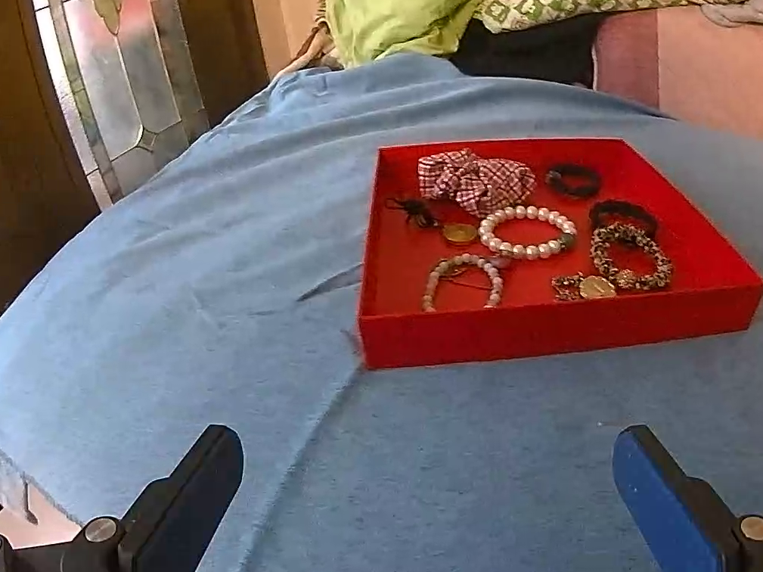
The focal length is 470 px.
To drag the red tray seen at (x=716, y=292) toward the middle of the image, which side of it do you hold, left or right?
left
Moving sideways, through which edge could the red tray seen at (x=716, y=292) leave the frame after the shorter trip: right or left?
right
